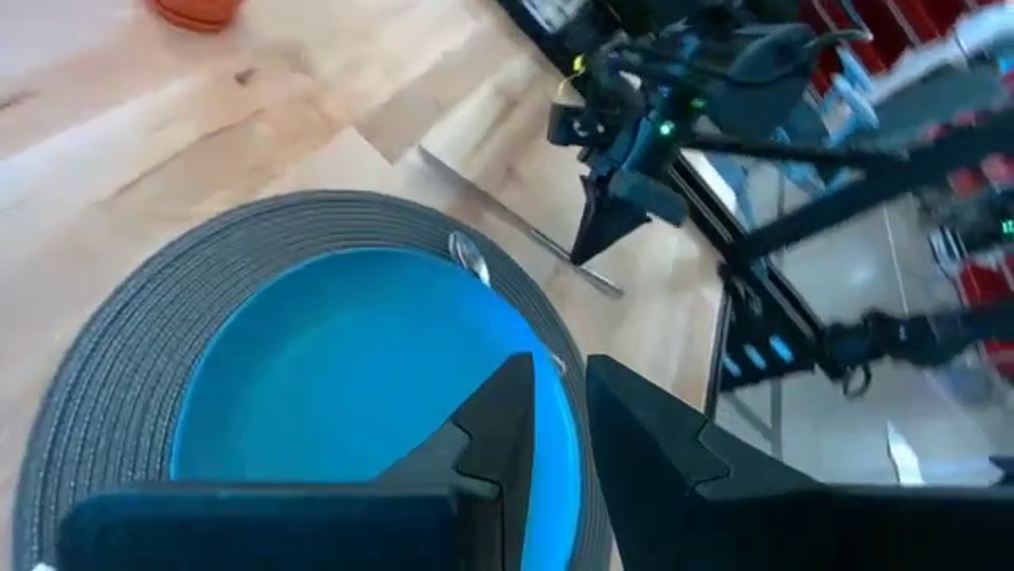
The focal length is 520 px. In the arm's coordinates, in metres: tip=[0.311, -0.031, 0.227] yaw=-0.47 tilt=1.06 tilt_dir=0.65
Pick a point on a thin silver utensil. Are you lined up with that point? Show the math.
Thin silver utensil: pixel (463, 246)
Where the gripper would land if lowered straight down: (256, 512)
Error right in the picture ≈ 0.110 m
Error up in the picture ≈ 0.216 m
Picture right, in the arm's axes = (cos(yaw), sin(yaw)) = (cos(-0.47), sin(-0.47)) = (0.892, -0.453)
Picture up, in the arm's axes = (-sin(yaw), cos(yaw)) = (0.453, 0.892)
Move = error right * picture right + error up * picture up = 0.110 * (0.892, -0.453) + 0.216 * (0.453, 0.892) = (0.196, 0.143) m
Goal = tip + move = (0.311, -0.031) + (0.196, 0.143) = (0.507, 0.112) m
Distance to move = sqrt(0.196^2 + 0.143^2) = 0.243 m
Lined up (within 0.02 m)? 0.243 >= 0.02, so no
